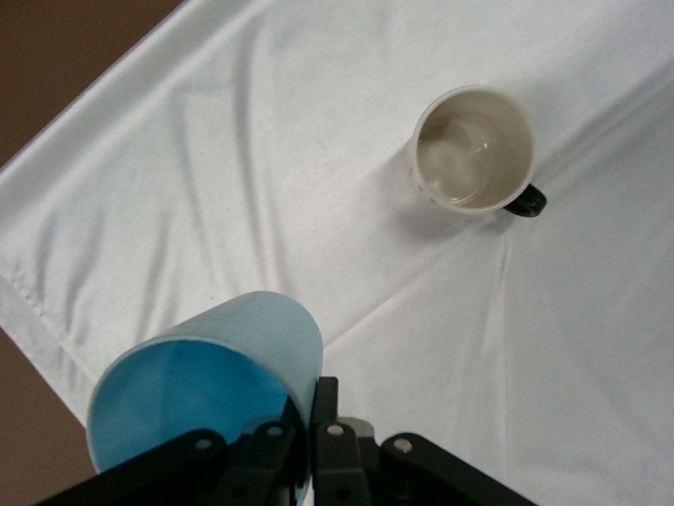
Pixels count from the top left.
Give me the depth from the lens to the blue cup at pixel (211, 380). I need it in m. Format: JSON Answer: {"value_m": 0.196}
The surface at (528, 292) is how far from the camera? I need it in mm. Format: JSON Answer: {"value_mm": 397}
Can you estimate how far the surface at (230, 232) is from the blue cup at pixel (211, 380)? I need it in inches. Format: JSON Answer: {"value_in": 9.0}
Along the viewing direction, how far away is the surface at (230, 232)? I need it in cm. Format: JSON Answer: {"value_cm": 40.4}
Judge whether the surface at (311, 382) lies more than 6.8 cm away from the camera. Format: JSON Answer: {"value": true}
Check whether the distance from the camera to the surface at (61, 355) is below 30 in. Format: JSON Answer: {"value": true}
